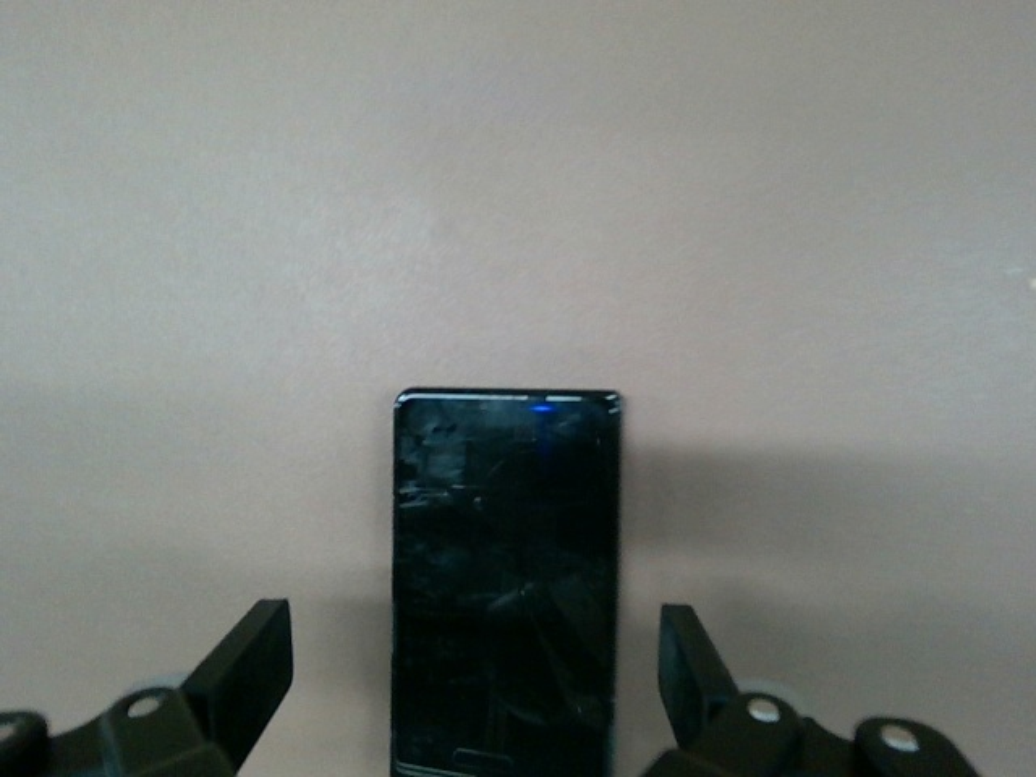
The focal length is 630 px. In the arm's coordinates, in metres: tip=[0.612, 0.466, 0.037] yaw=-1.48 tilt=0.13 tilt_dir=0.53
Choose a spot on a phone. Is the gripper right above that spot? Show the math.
Phone: at (505, 505)
Where the gripper would land: (492, 580)
Error right in the picture ≈ 0.005 m
Error up in the picture ≈ 0.024 m
Picture right, in the arm's axes = (cos(yaw), sin(yaw)) = (cos(-1.48), sin(-1.48)) = (0.091, -0.996)
Picture up, in the arm's axes = (-sin(yaw), cos(yaw)) = (0.996, 0.091)
Move = error right · picture right + error up · picture up = 0.005 · (0.091, -0.996) + 0.024 · (0.996, 0.091) = (0.024, -0.003) m
New position = tip + move = (0.612, 0.466) + (0.024, -0.003) = (0.636, 0.463) m
Distance to move = √(0.024² + (-0.003)²) = 0.024 m
Lined up (within 0.02 m)? 0.024 ≥ 0.02, so no
